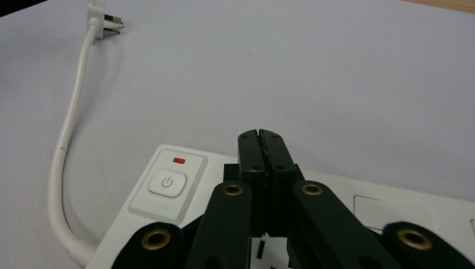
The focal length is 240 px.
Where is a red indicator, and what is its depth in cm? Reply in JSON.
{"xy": [180, 160], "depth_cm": 12.8}
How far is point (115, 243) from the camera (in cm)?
10.6
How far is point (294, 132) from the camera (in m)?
0.17
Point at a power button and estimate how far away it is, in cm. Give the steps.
Position in the image: (167, 181)
Edge pixels: (164, 196), (169, 171)
Size in pixels = sqrt((169 - 164)^2 + (196 - 171)^2) = 25 px
Real size: about 1.2 cm
Distance = focal length * real size / size in pixels = 240 * 1.2 / 25 = 11.5 cm
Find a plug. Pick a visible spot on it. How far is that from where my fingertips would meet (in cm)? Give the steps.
Where the fingertips would meet: pixel (256, 153), depth: about 11.2 cm
Plug: pixel (96, 15), depth: about 26.2 cm
Ahead = object depth - fingertip depth = 26.2 - 11.2 = 15.0 cm
Right of the fingertips: about -16.1 cm
Down from the fingertips: about -13.9 cm
Distance = sqrt(ahead^2 + right^2 + down^2) = sqrt(15.0^2 + (-16.1)^2 + (-13.9)^2) = 26.0 cm
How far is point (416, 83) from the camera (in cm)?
18.4
